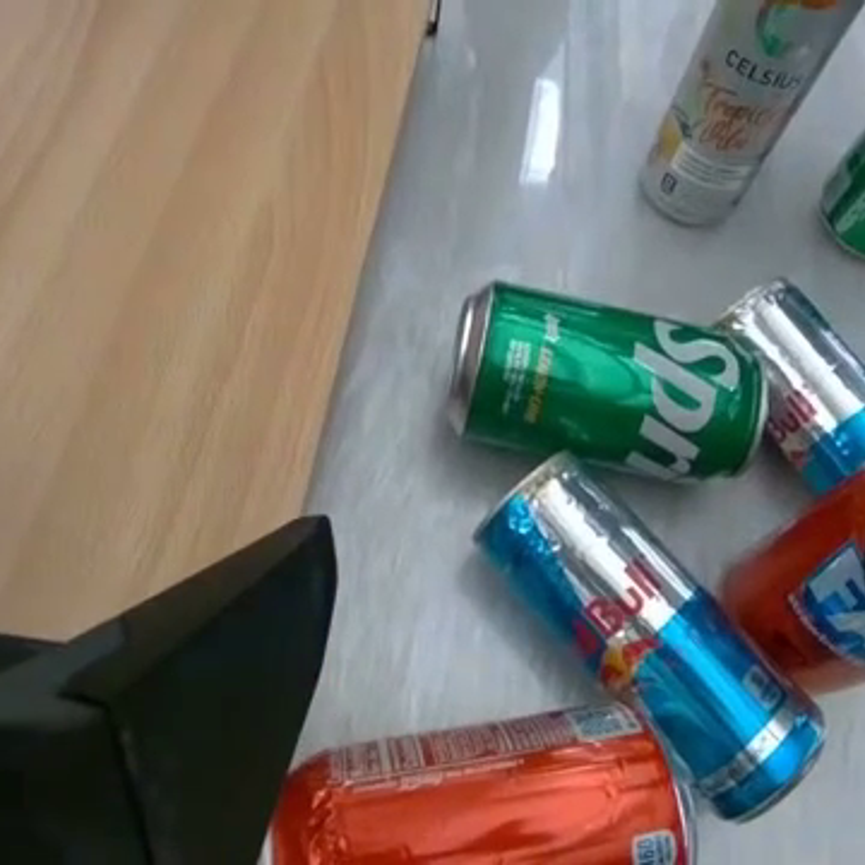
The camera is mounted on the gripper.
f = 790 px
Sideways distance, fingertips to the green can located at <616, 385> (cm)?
2.3 cm right
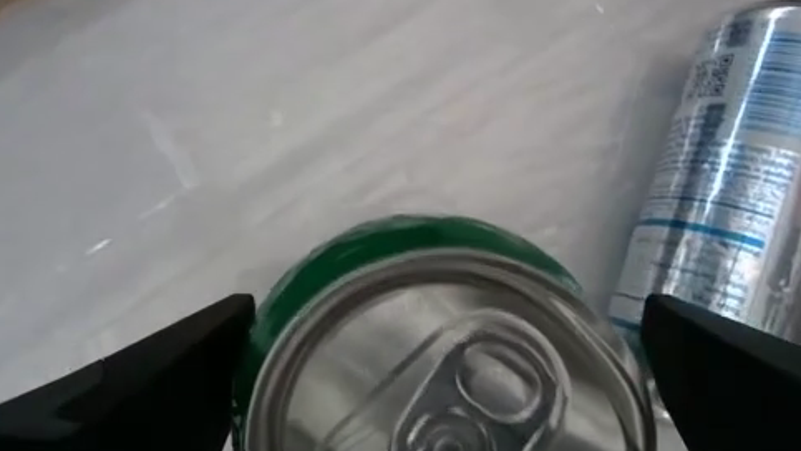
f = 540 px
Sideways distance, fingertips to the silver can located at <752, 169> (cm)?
9.2 cm right
